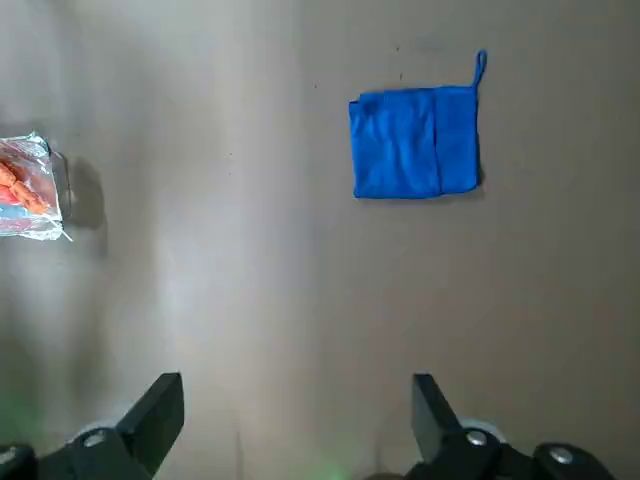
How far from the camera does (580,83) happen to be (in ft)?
1.654

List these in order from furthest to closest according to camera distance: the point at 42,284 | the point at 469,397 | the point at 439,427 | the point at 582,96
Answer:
1. the point at 42,284
2. the point at 469,397
3. the point at 582,96
4. the point at 439,427

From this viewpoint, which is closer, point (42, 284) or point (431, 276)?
point (431, 276)

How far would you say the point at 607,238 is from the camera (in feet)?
1.759

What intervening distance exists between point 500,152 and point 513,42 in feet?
0.463

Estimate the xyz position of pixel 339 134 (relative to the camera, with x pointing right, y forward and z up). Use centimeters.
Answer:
(2.6, 54.8, 15.2)

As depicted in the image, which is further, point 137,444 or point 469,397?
point 469,397

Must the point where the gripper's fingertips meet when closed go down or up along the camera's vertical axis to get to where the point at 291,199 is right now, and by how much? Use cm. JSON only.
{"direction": "up", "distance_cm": 11.7}

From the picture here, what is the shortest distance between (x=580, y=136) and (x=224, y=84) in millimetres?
495

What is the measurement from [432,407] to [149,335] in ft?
2.041

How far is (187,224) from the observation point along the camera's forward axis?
597 millimetres

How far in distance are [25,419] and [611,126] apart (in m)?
1.049

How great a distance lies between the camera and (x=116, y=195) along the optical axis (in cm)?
60.0

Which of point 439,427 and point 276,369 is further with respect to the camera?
point 276,369

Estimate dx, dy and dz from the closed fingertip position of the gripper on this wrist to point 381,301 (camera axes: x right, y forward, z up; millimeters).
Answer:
(100, 431, -36)

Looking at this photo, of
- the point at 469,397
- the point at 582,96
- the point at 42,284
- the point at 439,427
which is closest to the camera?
the point at 439,427

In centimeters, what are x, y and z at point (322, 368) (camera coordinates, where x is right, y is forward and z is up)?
(0.2, 61.7, -20.2)

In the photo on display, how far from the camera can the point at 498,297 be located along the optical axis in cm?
56.7

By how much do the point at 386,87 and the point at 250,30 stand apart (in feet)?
0.673

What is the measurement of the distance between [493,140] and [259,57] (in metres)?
0.344

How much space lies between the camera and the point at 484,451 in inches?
3.58

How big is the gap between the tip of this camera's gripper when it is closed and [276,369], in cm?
49.8

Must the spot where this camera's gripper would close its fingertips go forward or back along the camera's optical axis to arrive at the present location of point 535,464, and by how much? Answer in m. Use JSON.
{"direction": "back", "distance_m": 0.062}

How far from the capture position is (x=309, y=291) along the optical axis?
596mm

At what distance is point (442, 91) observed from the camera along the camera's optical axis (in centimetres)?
52.0

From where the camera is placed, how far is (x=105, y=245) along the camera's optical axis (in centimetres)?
61.8

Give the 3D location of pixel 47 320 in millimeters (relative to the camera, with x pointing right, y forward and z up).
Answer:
(-466, 654, -134)
